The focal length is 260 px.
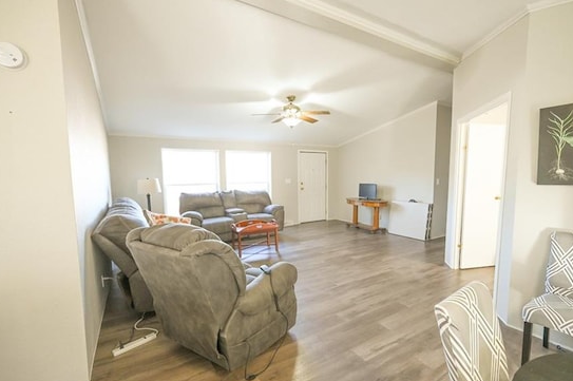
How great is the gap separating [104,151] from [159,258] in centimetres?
331

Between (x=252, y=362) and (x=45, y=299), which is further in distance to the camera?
(x=252, y=362)

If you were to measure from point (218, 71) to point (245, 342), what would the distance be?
2967 millimetres

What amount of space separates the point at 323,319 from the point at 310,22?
270 centimetres

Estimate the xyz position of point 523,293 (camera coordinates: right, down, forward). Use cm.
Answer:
(203, 89, 211)

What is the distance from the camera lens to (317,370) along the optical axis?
169cm

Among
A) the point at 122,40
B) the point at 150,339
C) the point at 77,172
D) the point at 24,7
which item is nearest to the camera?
the point at 24,7

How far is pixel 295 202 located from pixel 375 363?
17.1ft

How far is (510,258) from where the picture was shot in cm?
220

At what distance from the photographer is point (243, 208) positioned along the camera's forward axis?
18.9 feet

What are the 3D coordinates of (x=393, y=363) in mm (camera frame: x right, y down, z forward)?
(744, 1206, 1735)

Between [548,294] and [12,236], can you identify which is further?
[548,294]

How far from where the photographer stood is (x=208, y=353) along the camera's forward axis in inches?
66.7

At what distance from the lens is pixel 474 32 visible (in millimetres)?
2641

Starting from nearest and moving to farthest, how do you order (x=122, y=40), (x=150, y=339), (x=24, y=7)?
(x=24, y=7) < (x=150, y=339) < (x=122, y=40)

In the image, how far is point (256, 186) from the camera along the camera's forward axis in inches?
257

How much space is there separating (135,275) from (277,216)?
3.51 m

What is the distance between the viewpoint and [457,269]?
3.42m

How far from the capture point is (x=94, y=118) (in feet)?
9.33

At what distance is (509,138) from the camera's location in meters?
2.29

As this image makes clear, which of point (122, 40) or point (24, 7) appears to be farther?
point (122, 40)

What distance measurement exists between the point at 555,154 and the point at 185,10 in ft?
10.5

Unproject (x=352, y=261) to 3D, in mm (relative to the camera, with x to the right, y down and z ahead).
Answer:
(1006, 1070, 3832)
